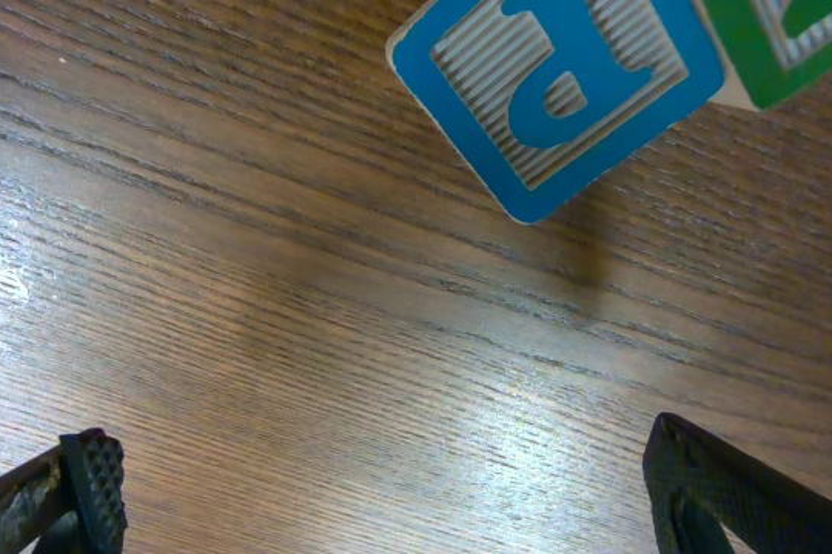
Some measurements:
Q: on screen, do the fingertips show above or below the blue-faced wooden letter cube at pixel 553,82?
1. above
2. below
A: 2. below
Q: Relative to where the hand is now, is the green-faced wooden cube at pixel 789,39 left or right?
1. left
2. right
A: 2. right
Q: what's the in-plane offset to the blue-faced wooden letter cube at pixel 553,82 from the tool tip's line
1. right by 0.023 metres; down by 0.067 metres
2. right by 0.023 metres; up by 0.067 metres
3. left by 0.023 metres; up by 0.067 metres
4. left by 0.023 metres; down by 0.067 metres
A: 2. right by 0.023 metres; up by 0.067 metres
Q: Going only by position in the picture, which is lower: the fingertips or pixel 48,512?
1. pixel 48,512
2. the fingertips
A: 1. pixel 48,512
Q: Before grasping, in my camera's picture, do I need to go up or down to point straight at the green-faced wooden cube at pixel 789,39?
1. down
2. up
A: 2. up
